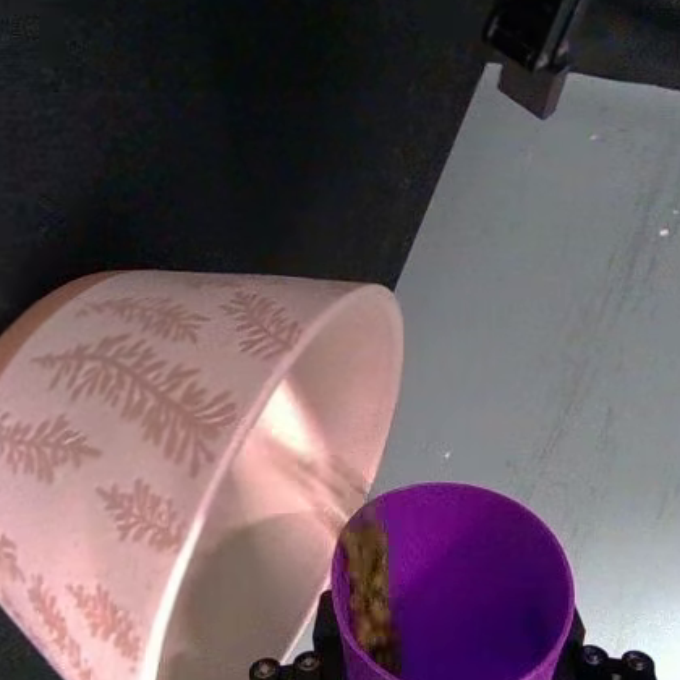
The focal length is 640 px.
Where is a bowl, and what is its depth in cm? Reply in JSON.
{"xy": [112, 428], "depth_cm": 13.0}
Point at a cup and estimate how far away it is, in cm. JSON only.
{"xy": [454, 593], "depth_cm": 16.5}
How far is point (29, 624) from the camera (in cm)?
14.4
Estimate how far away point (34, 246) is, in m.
0.157
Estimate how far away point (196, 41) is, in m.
0.184
